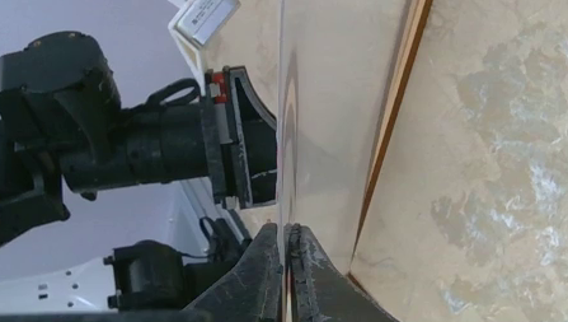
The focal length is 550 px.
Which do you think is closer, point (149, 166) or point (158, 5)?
point (149, 166)

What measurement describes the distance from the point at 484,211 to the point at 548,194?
0.046 meters

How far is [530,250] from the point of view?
0.304 meters

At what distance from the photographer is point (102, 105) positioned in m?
0.356

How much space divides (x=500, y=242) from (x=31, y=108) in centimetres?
29.6

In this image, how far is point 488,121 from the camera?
33.2cm

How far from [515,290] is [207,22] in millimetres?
253

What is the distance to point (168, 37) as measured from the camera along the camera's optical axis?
0.779 meters

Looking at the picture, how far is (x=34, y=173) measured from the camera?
37.8 cm

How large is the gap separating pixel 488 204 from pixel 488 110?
0.187 ft

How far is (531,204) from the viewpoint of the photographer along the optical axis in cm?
30.4

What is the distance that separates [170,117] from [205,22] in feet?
0.237

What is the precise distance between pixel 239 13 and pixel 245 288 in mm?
634

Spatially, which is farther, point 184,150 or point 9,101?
point 184,150

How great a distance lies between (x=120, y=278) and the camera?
0.559m

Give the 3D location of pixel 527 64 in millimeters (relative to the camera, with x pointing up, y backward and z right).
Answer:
(55, -308, 139)

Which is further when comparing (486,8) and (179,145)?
(179,145)

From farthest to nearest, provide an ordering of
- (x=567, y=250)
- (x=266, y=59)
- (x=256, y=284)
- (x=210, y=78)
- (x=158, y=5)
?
(x=158, y=5) → (x=266, y=59) → (x=210, y=78) → (x=567, y=250) → (x=256, y=284)

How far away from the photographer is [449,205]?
0.360 metres

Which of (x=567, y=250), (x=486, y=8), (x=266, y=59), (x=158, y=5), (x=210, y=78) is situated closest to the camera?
(x=567, y=250)

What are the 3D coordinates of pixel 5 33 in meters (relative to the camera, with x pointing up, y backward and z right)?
(0.160, -0.693, -0.350)

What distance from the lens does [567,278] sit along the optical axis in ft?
0.932

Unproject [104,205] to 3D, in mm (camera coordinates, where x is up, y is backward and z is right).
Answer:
(-69, -867, -278)
